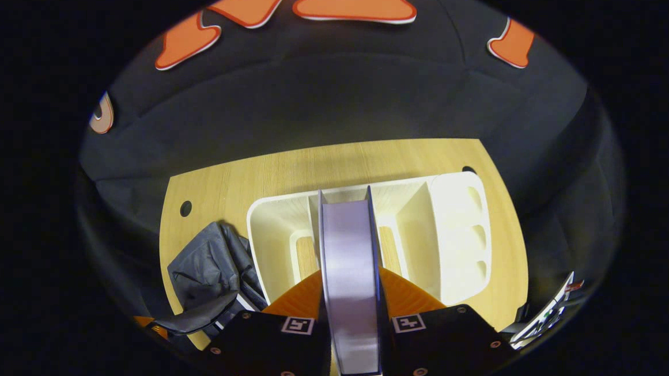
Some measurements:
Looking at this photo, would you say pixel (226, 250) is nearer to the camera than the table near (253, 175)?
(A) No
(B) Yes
B
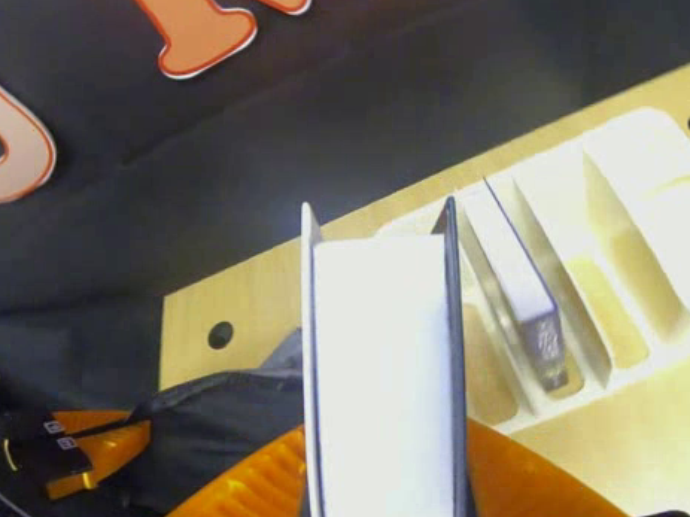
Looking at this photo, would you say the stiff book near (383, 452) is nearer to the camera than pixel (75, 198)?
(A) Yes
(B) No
A
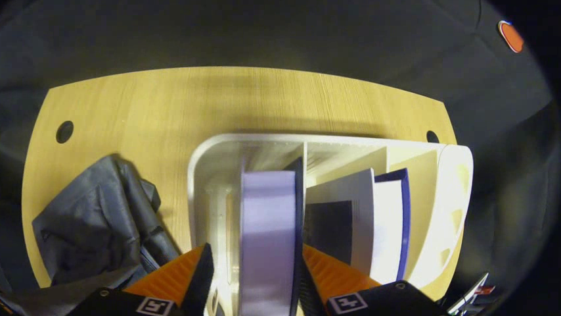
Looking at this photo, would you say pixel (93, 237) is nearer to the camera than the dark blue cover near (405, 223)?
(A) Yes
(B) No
B
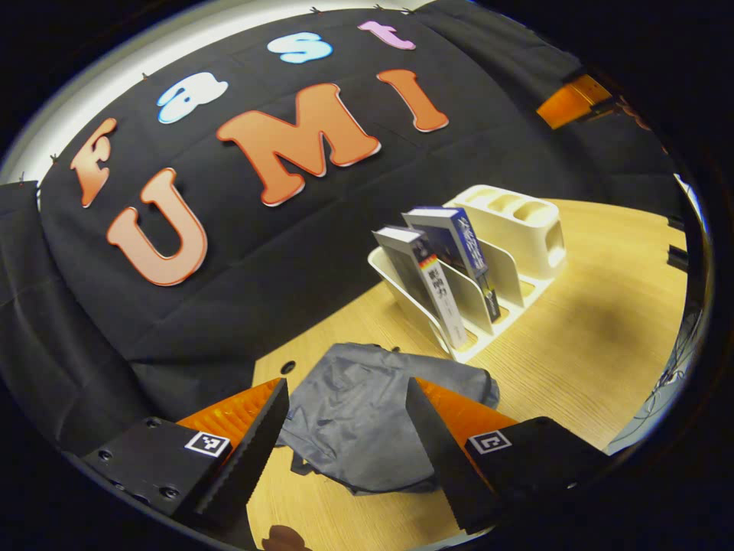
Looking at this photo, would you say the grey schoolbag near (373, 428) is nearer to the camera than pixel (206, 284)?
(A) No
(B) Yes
B
